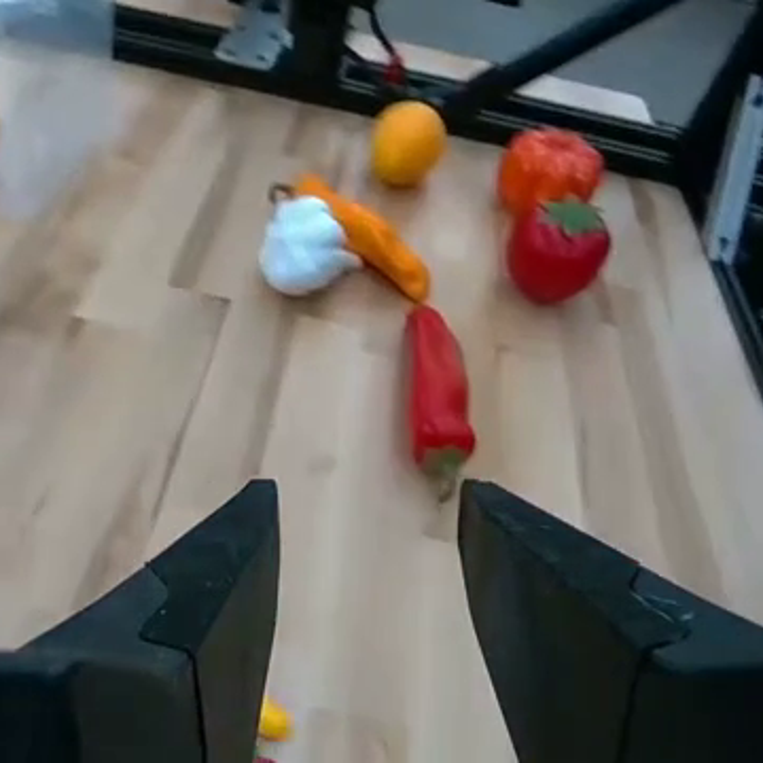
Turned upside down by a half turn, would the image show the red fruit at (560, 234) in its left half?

yes

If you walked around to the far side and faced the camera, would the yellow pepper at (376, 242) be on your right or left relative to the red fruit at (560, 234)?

right

